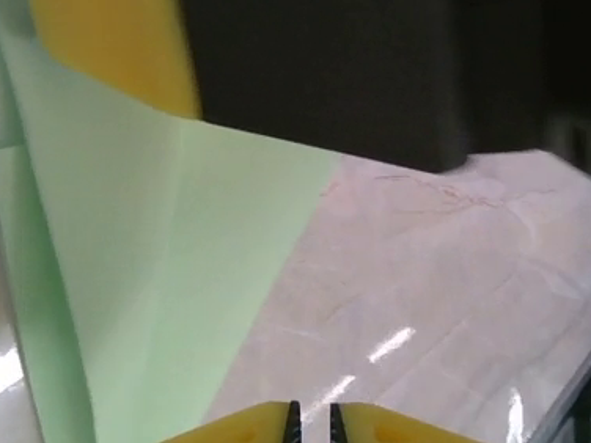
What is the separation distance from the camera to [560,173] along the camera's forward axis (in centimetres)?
27.8

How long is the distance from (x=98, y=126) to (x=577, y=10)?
0.278 ft

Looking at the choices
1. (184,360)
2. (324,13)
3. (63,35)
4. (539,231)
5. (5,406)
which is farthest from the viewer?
(539,231)

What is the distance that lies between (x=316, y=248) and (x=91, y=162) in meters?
0.069

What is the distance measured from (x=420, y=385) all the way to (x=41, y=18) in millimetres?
171

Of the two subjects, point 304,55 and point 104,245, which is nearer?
point 304,55

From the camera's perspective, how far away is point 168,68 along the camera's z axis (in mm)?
75

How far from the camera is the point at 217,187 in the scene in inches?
5.51

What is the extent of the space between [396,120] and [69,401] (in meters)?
0.088

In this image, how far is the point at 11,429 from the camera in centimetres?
11.5

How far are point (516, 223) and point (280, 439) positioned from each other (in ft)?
0.656

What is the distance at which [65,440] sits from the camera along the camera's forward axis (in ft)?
0.402

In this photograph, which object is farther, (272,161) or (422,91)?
(272,161)

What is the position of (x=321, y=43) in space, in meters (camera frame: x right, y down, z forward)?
(0.003, -0.021, 0.072)

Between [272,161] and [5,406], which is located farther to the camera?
[272,161]

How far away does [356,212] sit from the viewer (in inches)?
6.94

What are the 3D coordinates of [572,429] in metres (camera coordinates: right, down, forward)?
(0.155, 0.116, 0.343)

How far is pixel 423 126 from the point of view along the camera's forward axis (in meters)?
0.074

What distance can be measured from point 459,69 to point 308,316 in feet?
0.349

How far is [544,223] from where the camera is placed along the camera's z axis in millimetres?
274

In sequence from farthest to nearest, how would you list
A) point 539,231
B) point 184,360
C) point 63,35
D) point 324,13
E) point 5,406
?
1. point 539,231
2. point 184,360
3. point 5,406
4. point 63,35
5. point 324,13

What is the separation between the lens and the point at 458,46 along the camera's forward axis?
2.84 inches

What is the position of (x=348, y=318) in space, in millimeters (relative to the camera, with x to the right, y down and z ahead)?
(16, 28, 181)
